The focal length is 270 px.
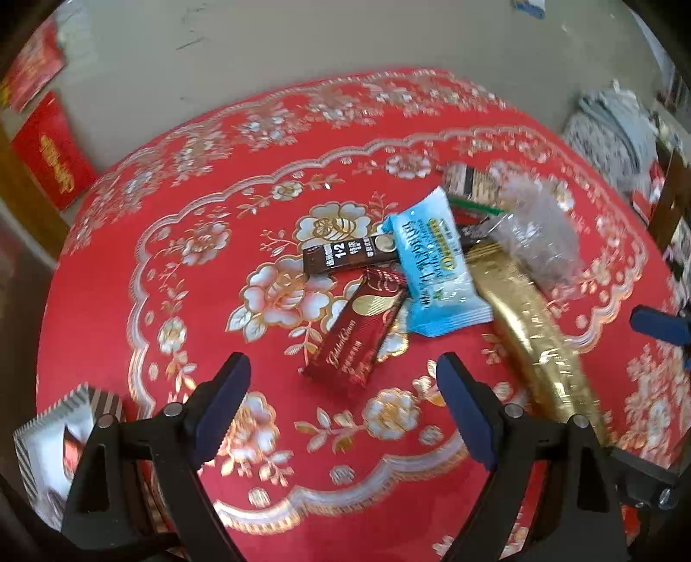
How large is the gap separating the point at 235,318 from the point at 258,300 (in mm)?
20

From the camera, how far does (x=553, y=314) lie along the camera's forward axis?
0.490ft

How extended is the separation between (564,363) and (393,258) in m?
0.13

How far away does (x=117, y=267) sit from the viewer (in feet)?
0.66

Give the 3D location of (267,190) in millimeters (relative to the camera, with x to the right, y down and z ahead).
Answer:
(-69, -88, 229)

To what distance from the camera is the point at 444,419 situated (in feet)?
0.41

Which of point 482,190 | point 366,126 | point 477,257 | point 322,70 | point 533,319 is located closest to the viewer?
point 533,319

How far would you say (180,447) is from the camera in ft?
0.17

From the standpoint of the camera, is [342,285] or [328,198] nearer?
[342,285]

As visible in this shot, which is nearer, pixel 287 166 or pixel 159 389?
pixel 159 389

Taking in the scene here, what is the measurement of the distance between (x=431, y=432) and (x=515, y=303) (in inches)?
3.46

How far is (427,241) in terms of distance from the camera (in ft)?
0.49

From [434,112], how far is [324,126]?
16.3 centimetres

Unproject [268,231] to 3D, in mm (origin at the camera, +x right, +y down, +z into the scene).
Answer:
(-58, -43, 201)

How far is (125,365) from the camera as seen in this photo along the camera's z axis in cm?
14.9

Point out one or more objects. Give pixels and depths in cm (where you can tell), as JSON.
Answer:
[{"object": "dark red snack bar", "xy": [356, 330], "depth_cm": 14.3}, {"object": "red floral tablecloth", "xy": [194, 311], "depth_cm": 16.9}, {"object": "striped-rim tray", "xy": [47, 436]}]

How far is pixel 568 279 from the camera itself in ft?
0.41

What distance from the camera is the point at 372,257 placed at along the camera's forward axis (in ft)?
0.56
